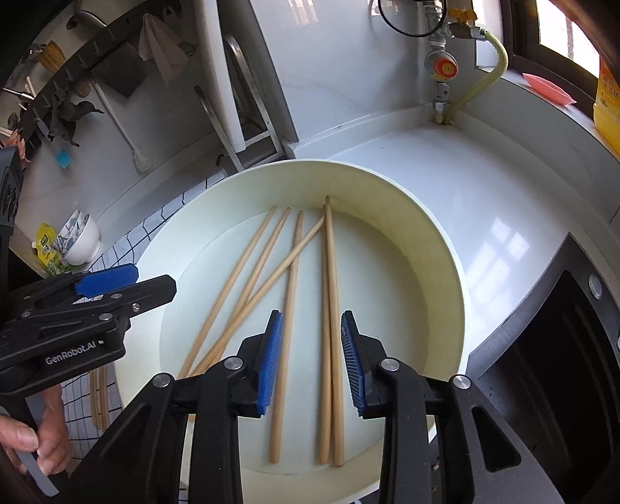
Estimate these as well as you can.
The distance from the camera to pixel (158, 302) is thirteen centimetres.
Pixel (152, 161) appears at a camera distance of forty-three centimetres.
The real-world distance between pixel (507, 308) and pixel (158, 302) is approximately twenty-nine centimetres.
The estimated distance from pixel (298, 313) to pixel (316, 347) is three centimetres.
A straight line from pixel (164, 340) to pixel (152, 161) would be forty-five centimetres long.
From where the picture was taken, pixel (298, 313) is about nineteen centimetres away.
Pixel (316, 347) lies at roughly eighteen centimetres from the camera.
